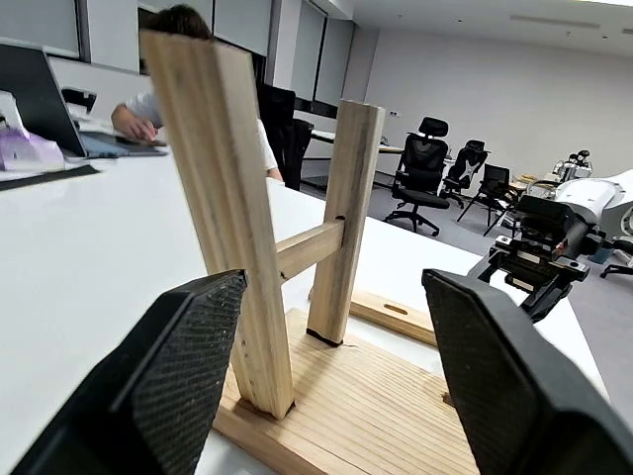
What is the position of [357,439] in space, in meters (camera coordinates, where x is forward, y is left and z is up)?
(0.202, -0.022, -0.123)

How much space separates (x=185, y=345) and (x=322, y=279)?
8.06 inches

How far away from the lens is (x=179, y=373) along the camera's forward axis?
6.0 centimetres

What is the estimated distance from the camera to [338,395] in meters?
0.230

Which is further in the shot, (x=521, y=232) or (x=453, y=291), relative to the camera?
(x=521, y=232)

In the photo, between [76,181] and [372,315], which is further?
[76,181]

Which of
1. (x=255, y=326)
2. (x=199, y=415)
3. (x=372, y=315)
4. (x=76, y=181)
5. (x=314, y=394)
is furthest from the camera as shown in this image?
(x=76, y=181)

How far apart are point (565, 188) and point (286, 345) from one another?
340 mm

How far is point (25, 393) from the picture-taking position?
20.6 centimetres

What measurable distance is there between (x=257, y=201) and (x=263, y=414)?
151 mm

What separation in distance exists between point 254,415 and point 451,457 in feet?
0.450

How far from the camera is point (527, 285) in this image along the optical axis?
0.287m

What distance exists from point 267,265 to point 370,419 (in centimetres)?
14.8

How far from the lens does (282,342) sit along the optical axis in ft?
0.597

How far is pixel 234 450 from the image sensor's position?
20.2 cm

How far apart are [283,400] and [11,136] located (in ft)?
2.476

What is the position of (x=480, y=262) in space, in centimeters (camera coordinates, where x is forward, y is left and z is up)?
(30.4, -15.7, -0.6)

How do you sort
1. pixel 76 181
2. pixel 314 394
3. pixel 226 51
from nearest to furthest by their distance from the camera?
pixel 226 51, pixel 314 394, pixel 76 181

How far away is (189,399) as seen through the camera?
2.51 inches

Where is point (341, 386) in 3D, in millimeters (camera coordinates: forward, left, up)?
(239, -13, -104)

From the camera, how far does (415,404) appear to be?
240 mm

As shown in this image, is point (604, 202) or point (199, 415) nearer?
point (199, 415)

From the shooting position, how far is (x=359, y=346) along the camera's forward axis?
28.7cm
